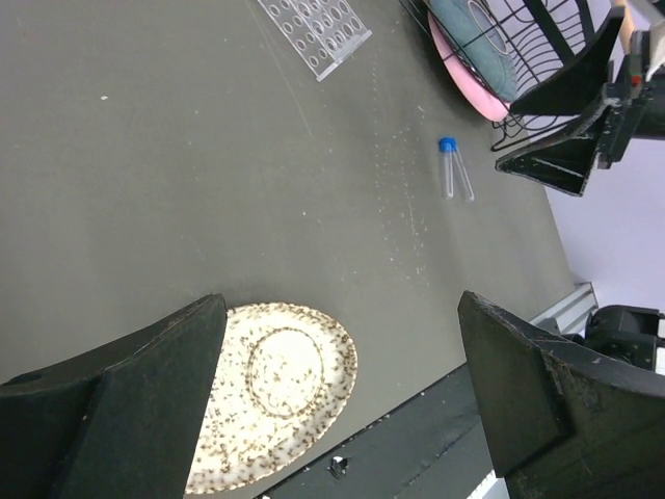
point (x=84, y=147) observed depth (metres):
0.253
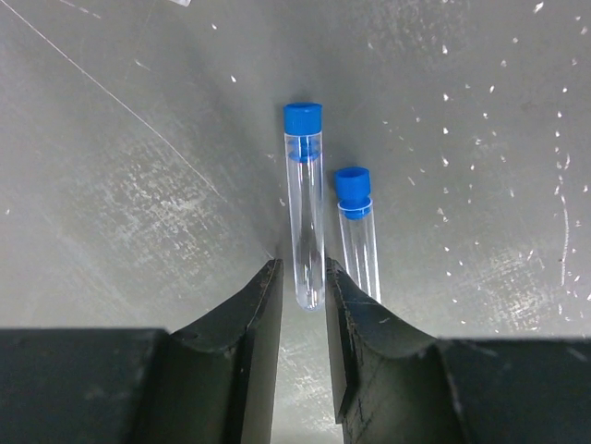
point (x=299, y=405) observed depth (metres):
0.193
